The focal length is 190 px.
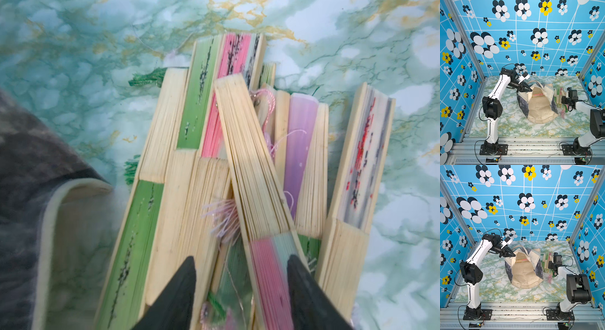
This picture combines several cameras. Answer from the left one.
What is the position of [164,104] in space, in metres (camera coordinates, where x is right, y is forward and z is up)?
(-0.050, 0.172, 0.052)

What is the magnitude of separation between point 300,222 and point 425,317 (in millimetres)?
104

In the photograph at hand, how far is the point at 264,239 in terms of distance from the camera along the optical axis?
0.355 ft

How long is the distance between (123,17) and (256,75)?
0.18m

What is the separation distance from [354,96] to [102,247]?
0.25m

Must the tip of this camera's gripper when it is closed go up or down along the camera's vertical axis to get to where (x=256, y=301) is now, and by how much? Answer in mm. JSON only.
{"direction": "down", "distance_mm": 21}

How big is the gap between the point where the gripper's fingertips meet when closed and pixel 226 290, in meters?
0.03

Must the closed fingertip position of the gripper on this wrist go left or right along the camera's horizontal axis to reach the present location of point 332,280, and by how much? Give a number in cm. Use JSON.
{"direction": "right", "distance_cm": 6.7}

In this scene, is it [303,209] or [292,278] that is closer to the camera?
[292,278]

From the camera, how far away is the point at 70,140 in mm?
187

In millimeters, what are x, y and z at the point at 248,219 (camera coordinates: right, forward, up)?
(18, 113, -31)

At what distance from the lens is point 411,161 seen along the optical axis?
142 millimetres

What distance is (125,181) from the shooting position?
0.17 metres

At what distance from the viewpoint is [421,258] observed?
12.7 centimetres

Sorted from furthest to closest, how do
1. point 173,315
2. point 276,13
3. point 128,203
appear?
1. point 276,13
2. point 128,203
3. point 173,315

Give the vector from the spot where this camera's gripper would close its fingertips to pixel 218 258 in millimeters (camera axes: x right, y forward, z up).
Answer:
(-9, 24, -7)

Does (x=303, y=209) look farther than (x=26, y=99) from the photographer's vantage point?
No

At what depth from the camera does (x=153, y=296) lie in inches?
4.88

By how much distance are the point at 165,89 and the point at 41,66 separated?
0.495 ft

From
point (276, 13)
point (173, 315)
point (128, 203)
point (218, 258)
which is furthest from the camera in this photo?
point (276, 13)

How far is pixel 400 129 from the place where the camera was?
0.488ft

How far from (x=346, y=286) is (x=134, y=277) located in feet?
0.48

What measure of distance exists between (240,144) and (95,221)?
13.7 centimetres

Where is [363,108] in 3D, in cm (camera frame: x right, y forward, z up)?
(12.0, 14.4, 4.4)

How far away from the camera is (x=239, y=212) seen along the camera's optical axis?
0.12m

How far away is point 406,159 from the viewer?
14.3cm

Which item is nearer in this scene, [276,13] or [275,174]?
[275,174]
